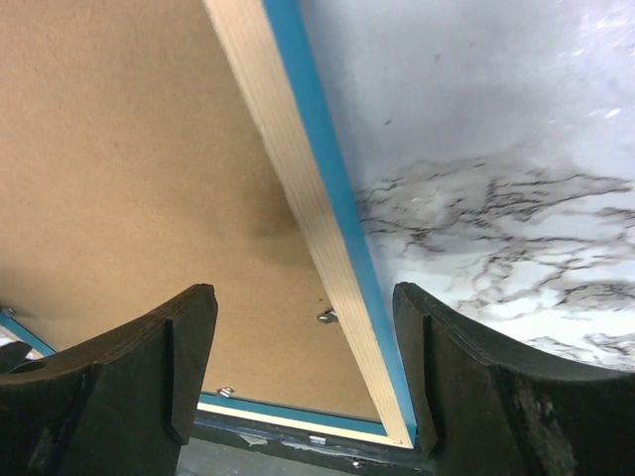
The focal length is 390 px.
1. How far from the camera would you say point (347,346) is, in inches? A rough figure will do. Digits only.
8
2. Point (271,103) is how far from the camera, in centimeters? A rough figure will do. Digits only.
11
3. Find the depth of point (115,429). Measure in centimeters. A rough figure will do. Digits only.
8
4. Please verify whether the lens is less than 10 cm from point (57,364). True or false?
True
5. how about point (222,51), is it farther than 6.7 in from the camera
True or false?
False
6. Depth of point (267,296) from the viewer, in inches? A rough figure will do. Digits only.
8
